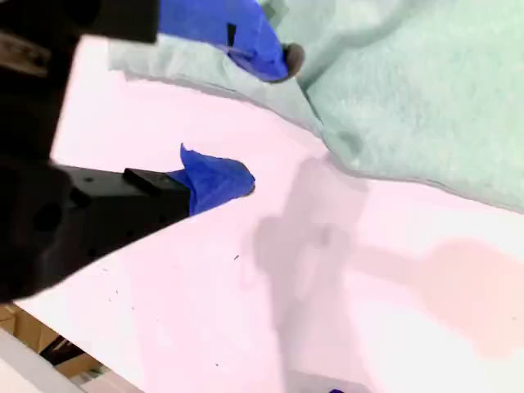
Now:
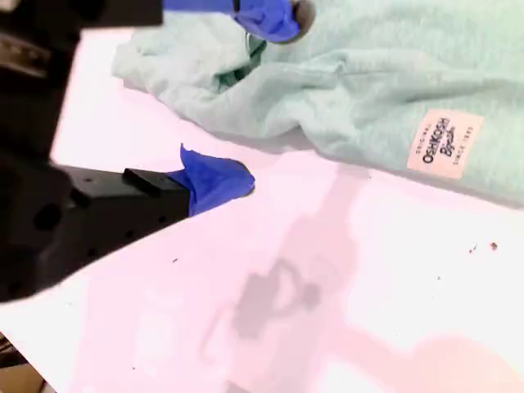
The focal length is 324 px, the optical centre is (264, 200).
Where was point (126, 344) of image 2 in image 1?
[202, 343]
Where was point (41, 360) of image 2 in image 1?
[118, 363]
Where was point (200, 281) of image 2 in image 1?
[269, 274]
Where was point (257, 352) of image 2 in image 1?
[351, 338]
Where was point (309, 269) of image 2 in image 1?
[399, 248]
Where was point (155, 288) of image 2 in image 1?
[219, 286]
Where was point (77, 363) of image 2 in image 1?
[155, 364]
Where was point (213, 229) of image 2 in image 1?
[272, 218]
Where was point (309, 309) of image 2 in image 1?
[406, 291]
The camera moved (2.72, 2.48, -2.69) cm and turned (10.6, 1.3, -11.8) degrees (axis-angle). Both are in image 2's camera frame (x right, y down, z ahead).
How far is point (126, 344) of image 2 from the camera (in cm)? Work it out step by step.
Match in image 1: (202, 343)
Lens distortion: small
Without the rotation = (202, 343) rotated by (-10.6, -1.3, 11.8) degrees = (150, 404)
Shift in y = 404 - 344 = 60 px
Pixels from centre = 404 - 200 = 204 px
Depth = (focal length * move down - pixels from centre * move ahead) / shift = (324 * 2.48 - 204 * (-2.69)) / 60 = (803.52 - (-548.76)) / 60 = 1352.28 / 60 = 22.5 cm
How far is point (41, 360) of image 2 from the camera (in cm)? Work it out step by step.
Match in image 1: (118, 363)
Lens distortion: small
Without the rotation = (118, 363) rotated by (-10.6, -1.3, 11.8) degrees = (51, 409)
Shift in y = 409 - 360 = 49 px
Pixels from centre = 409 - 200 = 209 px
Depth = (focal length * move down - pixels from centre * move ahead) / shift = (324 * 2.48 - 209 * (-2.69)) / 49 = (803.52 - (-562.21)) / 49 = 1365.73 / 49 = 27.9 cm
